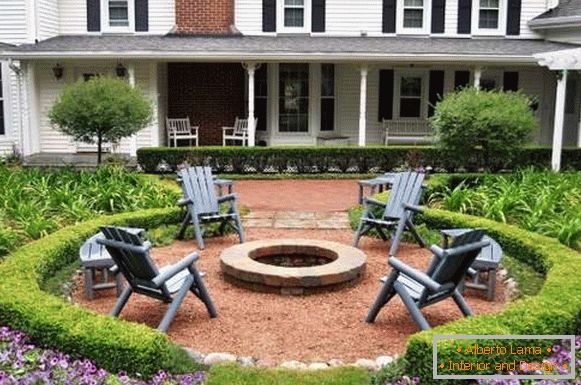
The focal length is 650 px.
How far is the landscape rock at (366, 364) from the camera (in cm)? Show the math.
Edge pixels: (354, 363), (376, 365)
Physical span ~ 15.8 cm
Apparent span = sqrt((376 - 354)**2 + (365 - 363)**2) = 22 px
Depth = focal length * physical span / apparent span = 650 * 15.8 / 22 = 466.8 cm
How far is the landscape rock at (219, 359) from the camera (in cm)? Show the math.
Edge pixels: (202, 360), (236, 357)
Physical span ~ 24.9 cm
Apparent span = sqrt((236 - 202)**2 + (360 - 357)**2) = 34 px
Depth = focal length * physical span / apparent span = 650 * 24.9 / 34 = 476.0 cm
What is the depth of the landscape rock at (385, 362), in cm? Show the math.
Edge pixels: (375, 365), (392, 357)
Physical span ~ 14.0 cm
Apparent span = sqrt((392 - 375)**2 + (365 - 357)**2) = 19 px
Depth = focal length * physical span / apparent span = 650 * 14.0 / 19 = 478.9 cm
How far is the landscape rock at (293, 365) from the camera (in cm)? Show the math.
Edge pixels: (280, 364), (306, 365)
Physical span ~ 19.3 cm
Apparent span = sqrt((306 - 280)**2 + (365 - 364)**2) = 26 px
Depth = focal length * physical span / apparent span = 650 * 19.3 / 26 = 482.5 cm
